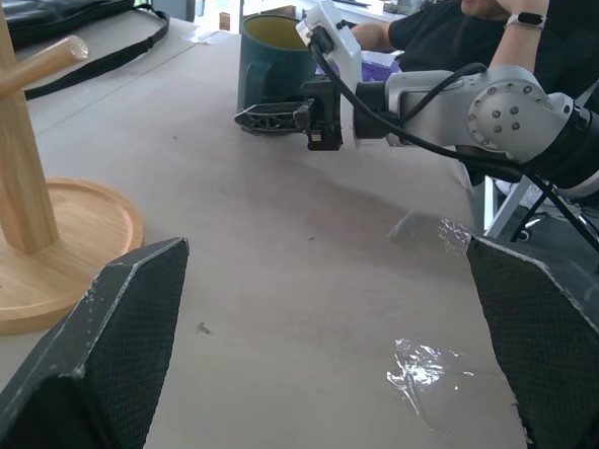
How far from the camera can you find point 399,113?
0.309m

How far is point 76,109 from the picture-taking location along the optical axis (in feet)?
1.264

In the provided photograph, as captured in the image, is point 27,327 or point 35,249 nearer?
point 27,327

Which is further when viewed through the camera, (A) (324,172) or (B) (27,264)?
(A) (324,172)

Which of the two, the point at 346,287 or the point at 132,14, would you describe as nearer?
the point at 346,287

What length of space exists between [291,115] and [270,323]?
20.6cm

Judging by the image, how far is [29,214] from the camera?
21.5cm

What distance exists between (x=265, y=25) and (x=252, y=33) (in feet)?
0.049

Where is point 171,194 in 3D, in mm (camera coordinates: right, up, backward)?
(-98, 23, -307)

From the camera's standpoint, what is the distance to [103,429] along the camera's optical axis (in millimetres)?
60

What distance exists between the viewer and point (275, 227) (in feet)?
0.976

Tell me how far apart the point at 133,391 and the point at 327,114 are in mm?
297

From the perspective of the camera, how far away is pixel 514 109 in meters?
0.286

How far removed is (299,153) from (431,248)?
0.159 metres

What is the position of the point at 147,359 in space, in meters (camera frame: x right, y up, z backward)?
(-0.028, -0.025, -0.073)

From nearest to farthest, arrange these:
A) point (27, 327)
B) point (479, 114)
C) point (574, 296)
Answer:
1. point (574, 296)
2. point (27, 327)
3. point (479, 114)

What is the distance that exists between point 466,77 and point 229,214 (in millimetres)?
203

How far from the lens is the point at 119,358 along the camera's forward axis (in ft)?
0.208

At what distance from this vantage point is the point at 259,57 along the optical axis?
14.19 inches

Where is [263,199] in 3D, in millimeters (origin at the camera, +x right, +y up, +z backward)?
(-29, 20, -324)

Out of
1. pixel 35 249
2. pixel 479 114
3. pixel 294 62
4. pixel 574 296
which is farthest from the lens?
pixel 294 62

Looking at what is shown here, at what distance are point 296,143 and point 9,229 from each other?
26.4 cm

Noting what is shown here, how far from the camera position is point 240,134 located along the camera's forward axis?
1.335 feet
